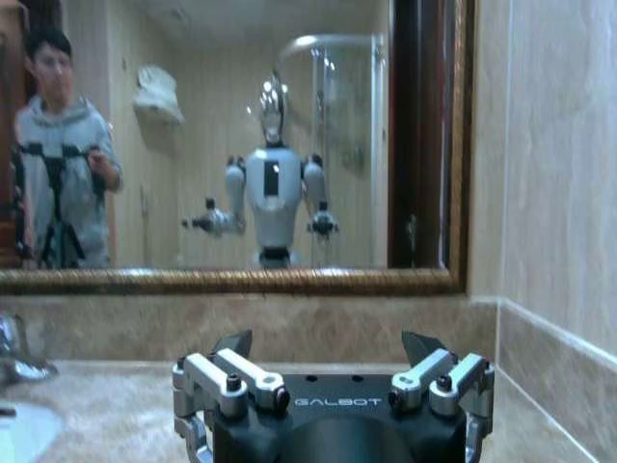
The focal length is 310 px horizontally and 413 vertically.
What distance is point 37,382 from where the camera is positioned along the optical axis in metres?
0.71

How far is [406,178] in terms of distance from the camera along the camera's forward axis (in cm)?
64.1

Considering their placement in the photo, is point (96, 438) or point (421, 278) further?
point (421, 278)

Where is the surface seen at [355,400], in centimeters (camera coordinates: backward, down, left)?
(-12.5, 4.9, -1.8)

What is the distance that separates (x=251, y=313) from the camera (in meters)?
0.77

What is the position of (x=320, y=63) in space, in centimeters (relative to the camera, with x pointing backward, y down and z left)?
(-62.1, -26.0, -1.9)

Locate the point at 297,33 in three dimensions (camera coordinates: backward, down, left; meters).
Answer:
(-0.627, -0.308, 0.027)

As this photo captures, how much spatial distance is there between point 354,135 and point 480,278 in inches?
15.80

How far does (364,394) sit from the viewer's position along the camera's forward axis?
0.421 feet

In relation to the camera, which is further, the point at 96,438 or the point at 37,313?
the point at 37,313

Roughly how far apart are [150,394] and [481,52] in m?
0.86

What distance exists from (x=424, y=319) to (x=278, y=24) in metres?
0.59

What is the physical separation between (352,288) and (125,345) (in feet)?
1.89

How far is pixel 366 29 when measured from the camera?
0.62 meters

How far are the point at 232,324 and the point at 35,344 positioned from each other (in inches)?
19.85

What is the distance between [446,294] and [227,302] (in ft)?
1.75

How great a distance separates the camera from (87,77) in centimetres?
64.0

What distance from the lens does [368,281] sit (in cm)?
73.9

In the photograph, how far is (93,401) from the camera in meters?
0.64

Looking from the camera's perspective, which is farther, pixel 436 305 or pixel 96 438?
pixel 436 305

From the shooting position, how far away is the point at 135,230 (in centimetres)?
65.5
